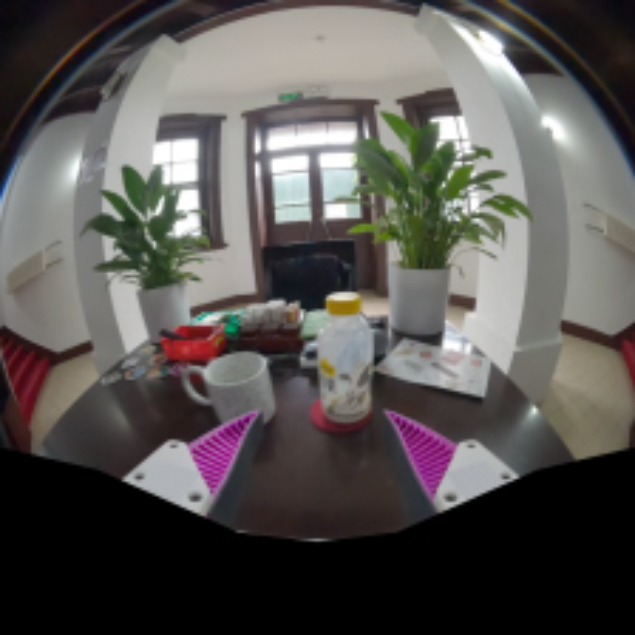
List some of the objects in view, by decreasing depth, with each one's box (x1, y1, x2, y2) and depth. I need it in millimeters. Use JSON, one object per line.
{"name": "black chair", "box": [264, 241, 357, 309], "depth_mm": 1014}
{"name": "white plant pot", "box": [139, 283, 190, 343], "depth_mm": 577}
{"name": "white plant pot", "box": [388, 264, 451, 337], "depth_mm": 522}
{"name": "green plant", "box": [82, 164, 210, 289], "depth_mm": 517}
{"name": "red plastic basket", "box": [162, 326, 227, 363], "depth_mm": 487}
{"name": "green plant", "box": [340, 113, 533, 269], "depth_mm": 471}
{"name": "white mug", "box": [181, 352, 275, 422], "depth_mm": 354}
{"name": "red round coaster", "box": [309, 400, 371, 434], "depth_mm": 338}
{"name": "bottle with yellow cap", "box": [318, 292, 374, 425], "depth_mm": 271}

